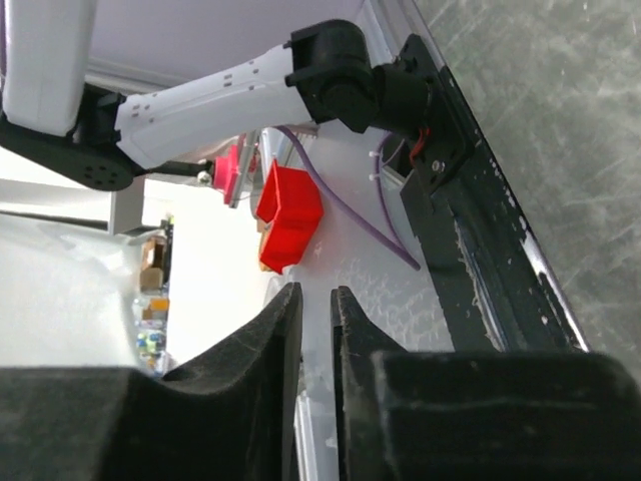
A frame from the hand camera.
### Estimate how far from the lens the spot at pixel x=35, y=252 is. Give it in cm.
Approximately 297.4 cm.

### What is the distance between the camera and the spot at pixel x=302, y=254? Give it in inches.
I'd say 31.3 in.

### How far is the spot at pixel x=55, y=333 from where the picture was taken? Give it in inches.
It's 104.3 in away.

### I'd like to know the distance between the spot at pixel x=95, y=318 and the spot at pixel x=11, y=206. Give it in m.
Best guess: 1.104 m.

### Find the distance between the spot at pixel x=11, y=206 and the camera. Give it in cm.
Its depth is about 310.9 cm.

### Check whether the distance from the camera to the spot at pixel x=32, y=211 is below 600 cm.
yes

